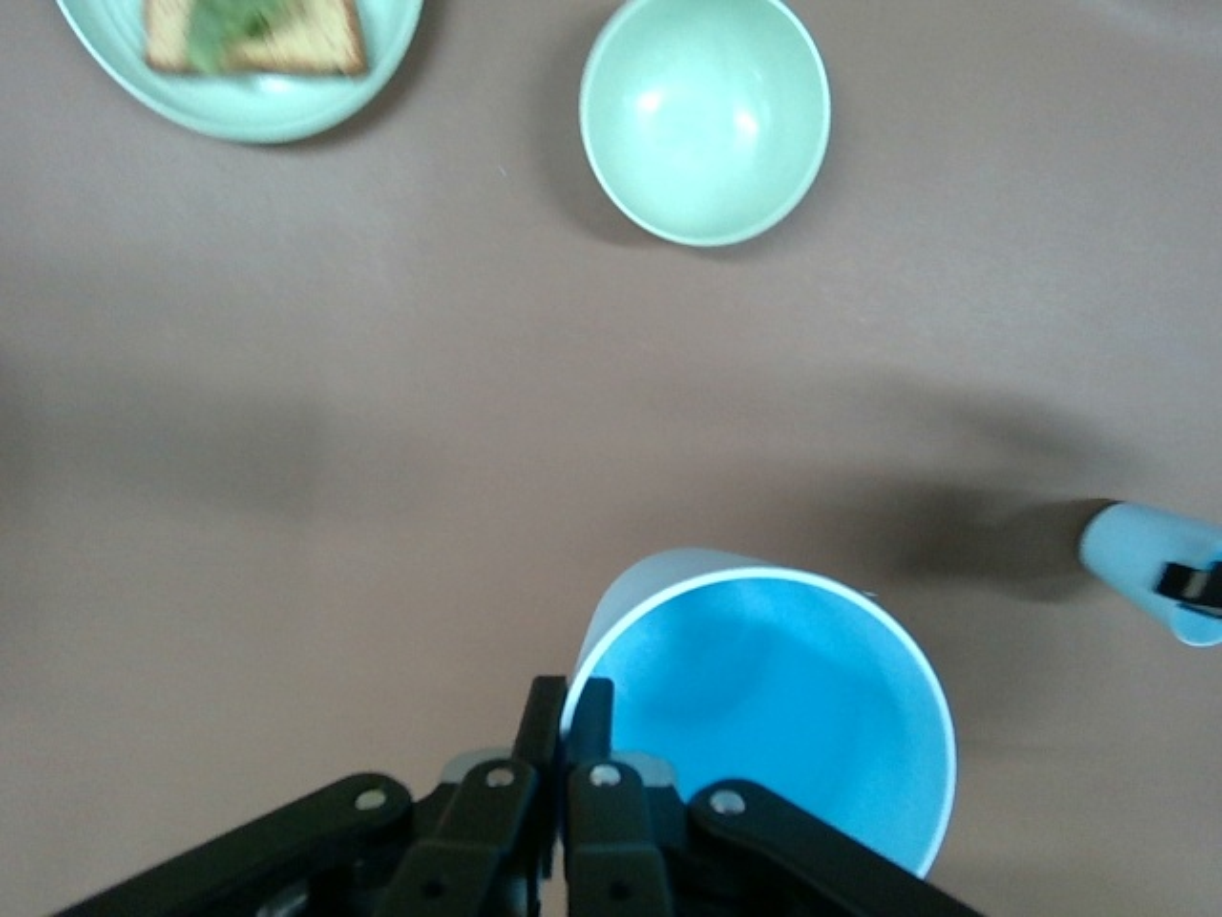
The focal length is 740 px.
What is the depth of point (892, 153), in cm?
45.8
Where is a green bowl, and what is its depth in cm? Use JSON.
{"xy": [707, 115], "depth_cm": 43.4}
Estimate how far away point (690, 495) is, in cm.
50.3
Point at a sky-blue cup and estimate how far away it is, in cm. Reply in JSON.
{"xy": [766, 734], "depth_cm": 20.1}
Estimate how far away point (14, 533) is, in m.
0.475
